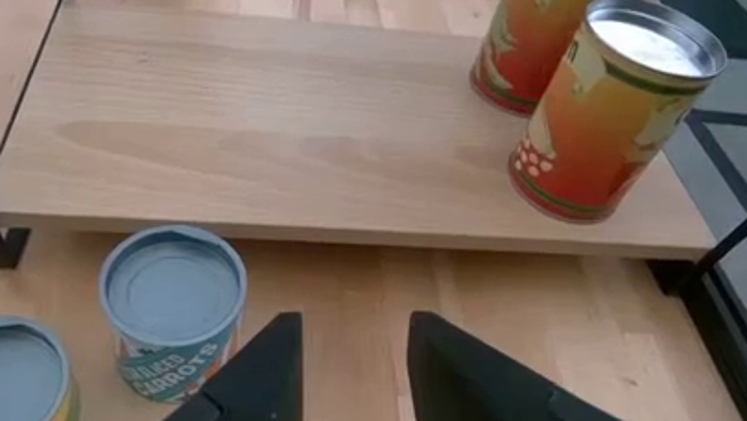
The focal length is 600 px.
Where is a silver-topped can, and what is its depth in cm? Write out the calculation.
Location: (172, 283)
Edge pixels: (113, 328), (243, 294)
Apparent span = √((243 − 113)² + (328 − 294)²) = 134 px
Real span ≈ 5.8 cm
Depth = focal length × real span / apparent span = 600 × 5.8 / 134 = 26.0 cm
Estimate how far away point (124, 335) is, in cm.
24.9
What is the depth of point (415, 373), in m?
0.101
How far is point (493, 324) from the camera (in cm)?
34.3
